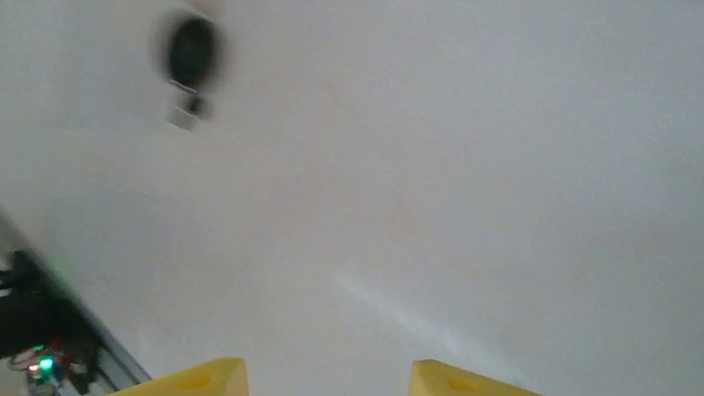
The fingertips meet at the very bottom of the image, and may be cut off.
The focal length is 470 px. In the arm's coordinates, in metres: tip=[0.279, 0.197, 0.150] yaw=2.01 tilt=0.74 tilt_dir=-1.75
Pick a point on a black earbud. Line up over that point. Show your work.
Black earbud: at (192, 57)
Going straight down, the gripper lands at: (514, 273)
Gap right in the picture ≈ -0.192 m
Gap up in the picture ≈ 0.118 m
Picture right, in the arm's axes = (cos(yaw), sin(yaw)) = (cos(2.01), sin(2.01)) = (-0.425, 0.905)
Picture up, in the arm's axes = (-sin(yaw), cos(yaw)) = (-0.905, -0.425)
Move = gap right · picture right + gap up · picture up = -0.192 · (-0.425, 0.905) + 0.118 · (-0.905, -0.425) = (-0.025, -0.224) m
New position = tip + move = (0.279, 0.197) + (-0.025, -0.224) = (0.254, -0.027) m
Distance to move = √((-0.025)² + (-0.224)²) = 0.225 m
Lined up before moving (within 0.02 m)? 0.225 ≥ 0.02, so no
